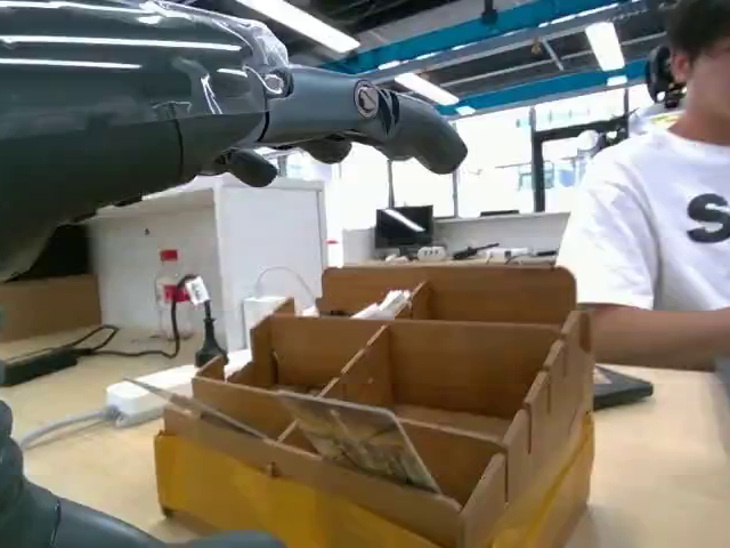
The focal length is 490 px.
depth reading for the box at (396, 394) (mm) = 308
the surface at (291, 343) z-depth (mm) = 347
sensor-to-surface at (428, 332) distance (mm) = 291
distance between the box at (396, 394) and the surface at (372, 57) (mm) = 4849
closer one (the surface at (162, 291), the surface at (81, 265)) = surface at (162, 291)
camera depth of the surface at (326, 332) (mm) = 330
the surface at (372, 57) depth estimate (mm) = 4661
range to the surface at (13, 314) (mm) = 944
